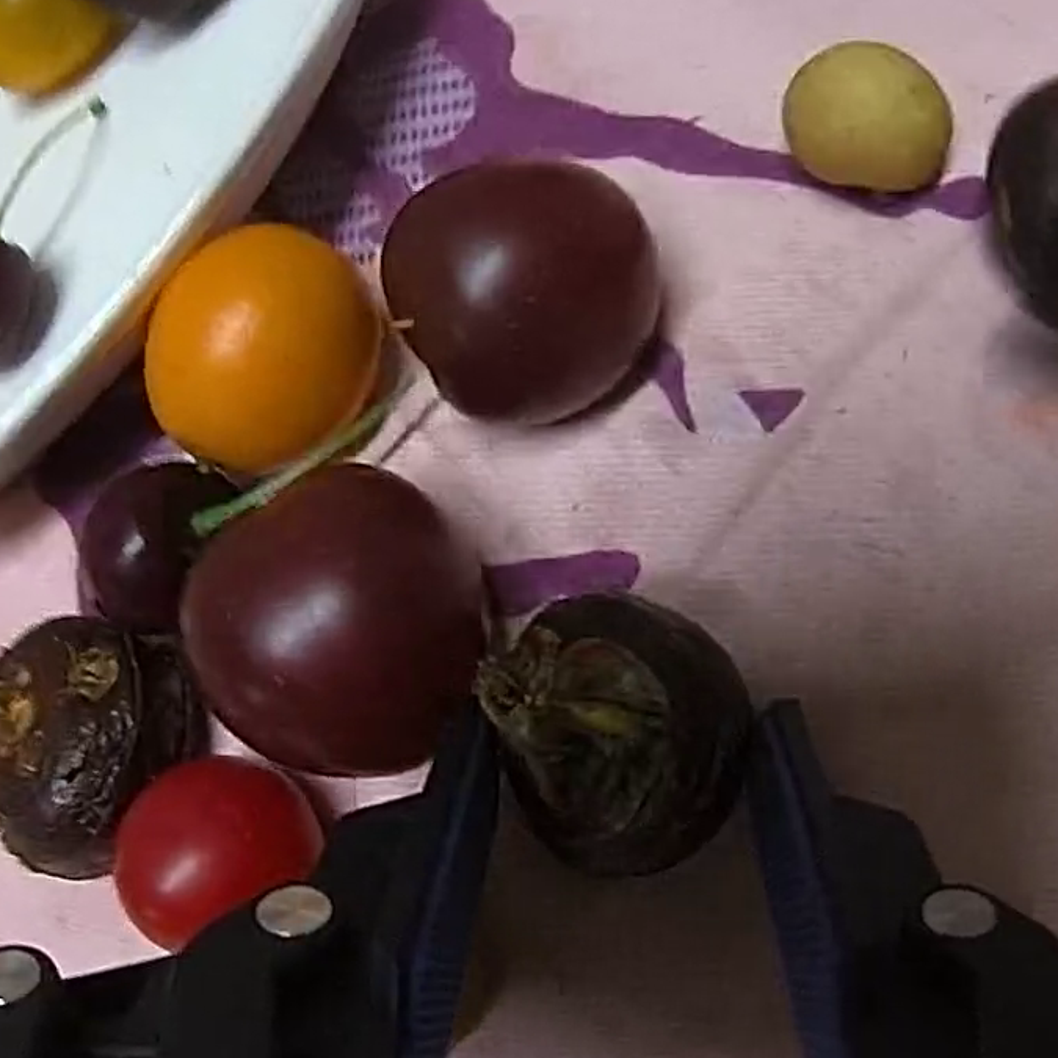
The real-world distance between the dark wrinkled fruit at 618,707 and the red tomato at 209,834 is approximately 5.8 cm.
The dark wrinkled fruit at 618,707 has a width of 3.0 cm.
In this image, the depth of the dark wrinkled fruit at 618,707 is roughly 10.6 cm.
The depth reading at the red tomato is 11.4 cm.
